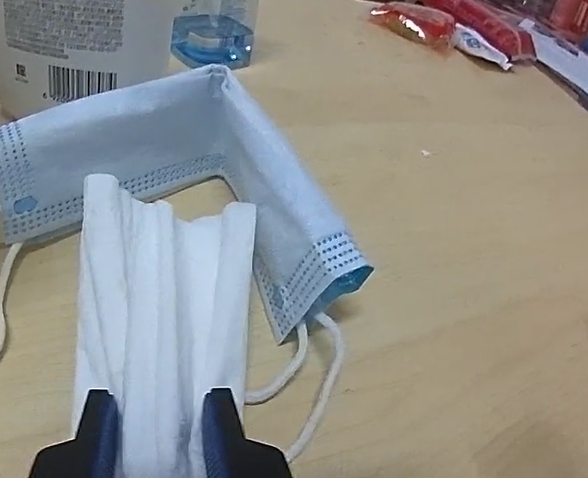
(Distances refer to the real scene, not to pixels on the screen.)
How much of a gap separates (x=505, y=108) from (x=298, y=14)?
18.1 cm

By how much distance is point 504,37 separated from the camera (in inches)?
18.30

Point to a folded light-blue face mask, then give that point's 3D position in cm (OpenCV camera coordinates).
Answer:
(154, 138), at (-4.6, -3.4, 16.3)

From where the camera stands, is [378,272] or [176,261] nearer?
[176,261]

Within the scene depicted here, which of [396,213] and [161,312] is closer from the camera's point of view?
[161,312]

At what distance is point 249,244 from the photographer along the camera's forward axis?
6.09 inches

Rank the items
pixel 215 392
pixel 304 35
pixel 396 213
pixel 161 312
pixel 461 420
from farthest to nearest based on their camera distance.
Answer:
pixel 304 35, pixel 396 213, pixel 461 420, pixel 161 312, pixel 215 392

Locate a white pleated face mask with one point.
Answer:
(162, 310)

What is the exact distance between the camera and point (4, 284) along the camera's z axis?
0.137 metres

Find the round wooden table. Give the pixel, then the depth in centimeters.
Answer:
[483, 278], 21.0 centimeters

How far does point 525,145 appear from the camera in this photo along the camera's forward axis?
1.090 feet

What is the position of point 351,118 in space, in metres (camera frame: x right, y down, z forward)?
(0.034, -0.066, 0.275)

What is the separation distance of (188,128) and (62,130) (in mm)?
45

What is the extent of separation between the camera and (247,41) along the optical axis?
0.908 ft

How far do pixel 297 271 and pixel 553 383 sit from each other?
0.120 meters

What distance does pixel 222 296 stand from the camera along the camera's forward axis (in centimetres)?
14.1

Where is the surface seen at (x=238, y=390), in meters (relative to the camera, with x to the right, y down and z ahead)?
(-0.014, 0.039, 0.127)

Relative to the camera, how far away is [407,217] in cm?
22.3

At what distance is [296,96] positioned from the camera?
275mm

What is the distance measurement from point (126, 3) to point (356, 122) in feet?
0.489
